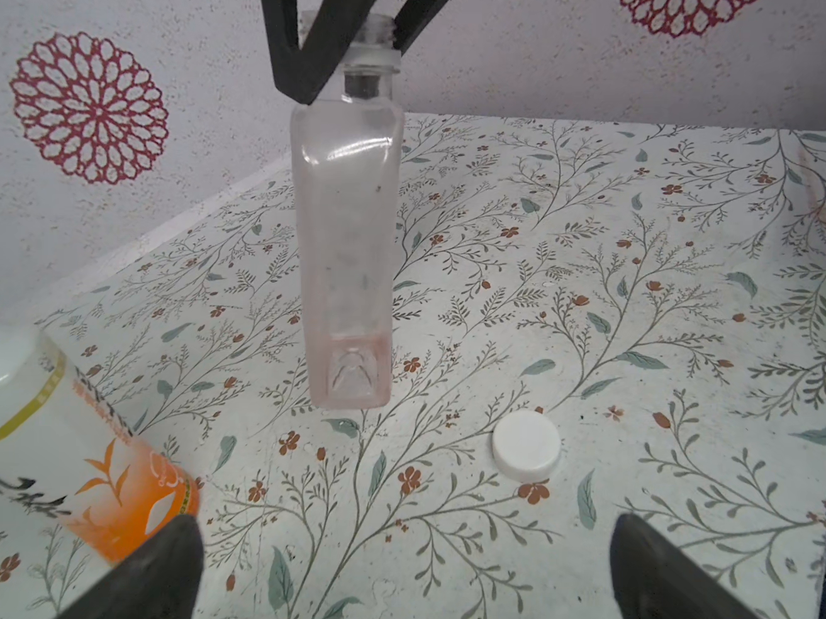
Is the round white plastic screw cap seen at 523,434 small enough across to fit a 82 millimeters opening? yep
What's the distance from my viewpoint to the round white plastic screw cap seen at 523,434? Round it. approximately 26 centimeters
